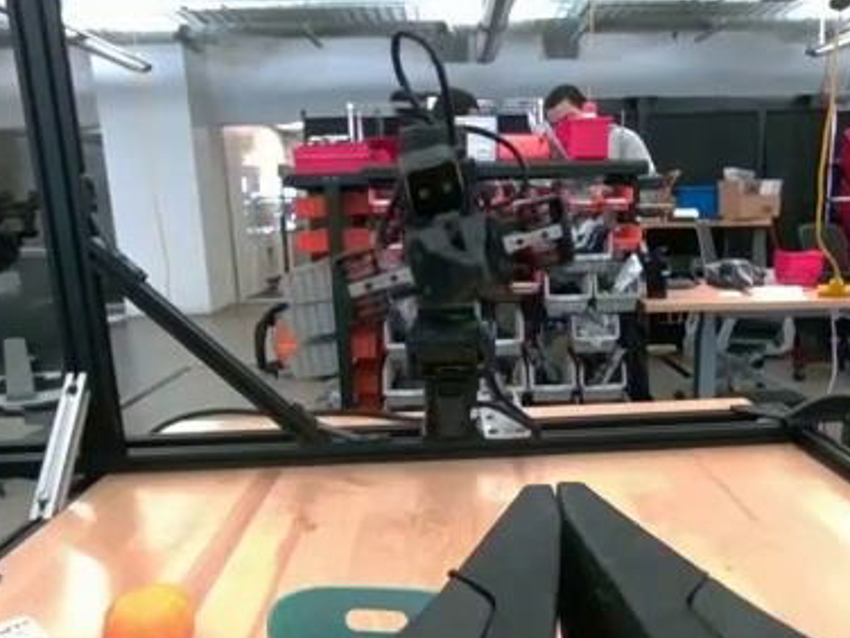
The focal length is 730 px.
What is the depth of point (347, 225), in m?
2.536
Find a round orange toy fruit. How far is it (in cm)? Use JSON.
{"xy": [148, 632], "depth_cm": 42.1}
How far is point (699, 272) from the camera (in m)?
2.710
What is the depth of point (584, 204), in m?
2.202
